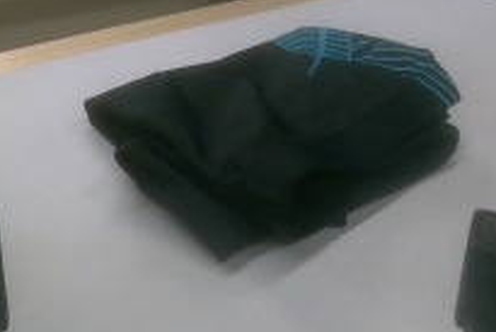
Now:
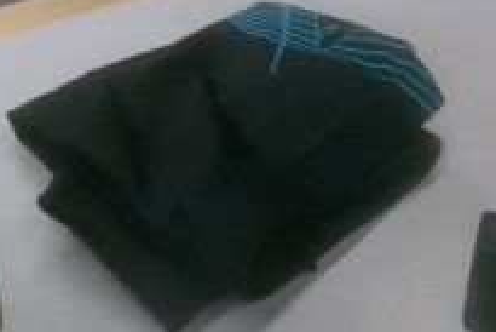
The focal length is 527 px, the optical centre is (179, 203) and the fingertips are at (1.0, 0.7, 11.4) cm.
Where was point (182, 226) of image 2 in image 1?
[234, 171]
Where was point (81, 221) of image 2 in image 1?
[150, 170]
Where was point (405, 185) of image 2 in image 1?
[427, 166]
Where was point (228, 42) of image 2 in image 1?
[273, 56]
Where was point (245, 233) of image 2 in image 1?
[287, 176]
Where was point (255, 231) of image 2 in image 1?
[295, 175]
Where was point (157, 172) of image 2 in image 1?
[213, 138]
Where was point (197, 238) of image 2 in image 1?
[246, 180]
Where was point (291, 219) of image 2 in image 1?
[325, 170]
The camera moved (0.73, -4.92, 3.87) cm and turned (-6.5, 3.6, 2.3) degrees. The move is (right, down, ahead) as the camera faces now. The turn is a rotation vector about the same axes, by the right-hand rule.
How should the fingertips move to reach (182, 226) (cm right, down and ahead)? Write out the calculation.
In image 1: (234, 171)
Lens distortion: small
Corrected for the turn = (234, 171) rotated by (6.5, -3.6, -2.3) degrees = (199, 109)
Parallax in y = 109 − 226 = -117 px
Pixels from centre = 109 − 203 = -94 px
Depth = (focal length × move down − pixels from centre × move ahead) ÷ parallax = (527 × (-4.92) − (-94) × 3.87) ÷ (-117) = (-2592.84 − (-363.78)) ÷ (-117) = -2229.06 ÷ (-117) = 19.1 cm
Right of the camera = (x − centre x) × depth ÷ focal length = (182 − 179) × 19.1 ÷ 527 = 0.1 cm
Down from the camera = (y − centre y) × depth ÷ focal length = (226 − 203) × 19.1 ÷ 527 = 0.8 cm
From the fingertips = (right, down, depth) − fingertips = (0.1, 0.8, 19.1) − (1.0, 0.7, 11.4) = (-0.9, 0.1, 7.7) cm
Between the fingers? no
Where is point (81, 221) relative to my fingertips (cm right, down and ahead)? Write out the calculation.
In image 1: (150, 170)
Lens distortion: small
Corrected for the turn = (150, 170) rotated by (6.5, -3.6, -2.3) degrees = (113, 111)
Parallax in y = 111 − 221 = -110 px
Pixels from centre = 111 − 203 = -92 px
Depth = (focal length × move down − pixels from centre × move ahead) ÷ parallax = (527 × (-4.92) − (-92) × 3.87) ÷ (-110) = (-2592.84 − (-356.04)) ÷ (-110) = -2236.8 ÷ (-110) = 20.3 cm
Right of the camera = (x − centre x) × depth ÷ focal length = (81 − 179) × 20.3 ÷ 527 = -3.8 cm
Down from the camera = (y − centre y) × depth ÷ focal length = (221 − 203) × 20.3 ÷ 527 = 0.7 cm
From the fingertips = (right, down, depth) − fingertips = (-3.8, 0.7, 20.3) − (1.0, 0.7, 11.4) = (-4.8, 0.0, 8.9) cm
Between the fingers? no
